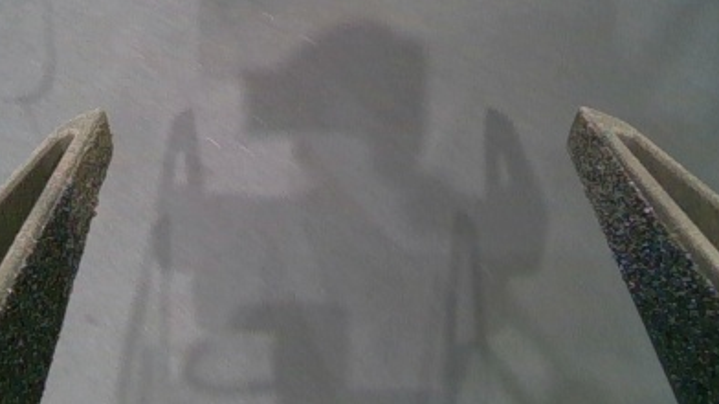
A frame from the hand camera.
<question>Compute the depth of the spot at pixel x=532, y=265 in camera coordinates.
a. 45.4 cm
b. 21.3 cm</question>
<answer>b.</answer>
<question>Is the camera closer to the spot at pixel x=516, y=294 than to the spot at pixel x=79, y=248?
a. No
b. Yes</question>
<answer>a.</answer>
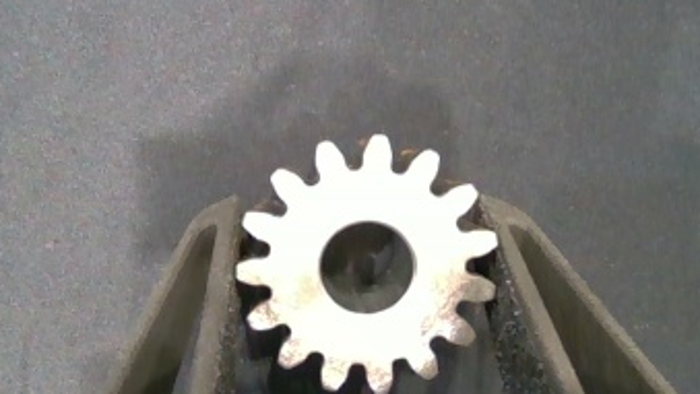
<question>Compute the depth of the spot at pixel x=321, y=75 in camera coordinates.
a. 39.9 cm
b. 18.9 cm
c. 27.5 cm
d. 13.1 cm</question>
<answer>d.</answer>
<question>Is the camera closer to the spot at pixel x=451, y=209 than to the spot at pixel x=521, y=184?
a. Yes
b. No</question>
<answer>a.</answer>
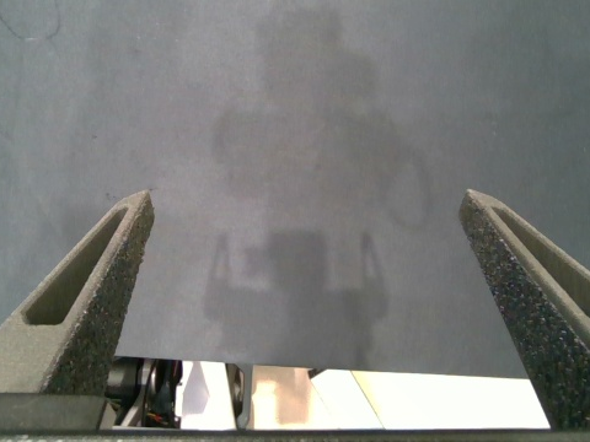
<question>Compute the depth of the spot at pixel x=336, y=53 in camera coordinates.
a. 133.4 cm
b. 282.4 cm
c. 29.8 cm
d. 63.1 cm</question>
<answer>c.</answer>
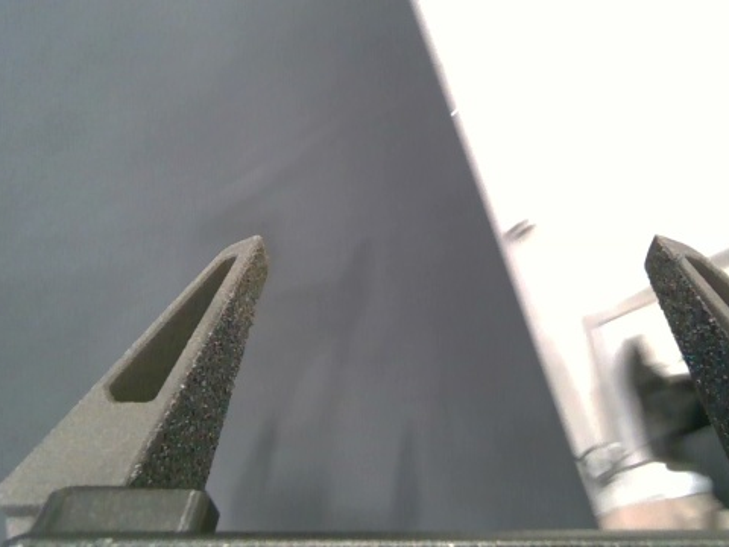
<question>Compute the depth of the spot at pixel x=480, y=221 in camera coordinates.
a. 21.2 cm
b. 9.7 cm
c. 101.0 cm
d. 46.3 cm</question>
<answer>d.</answer>
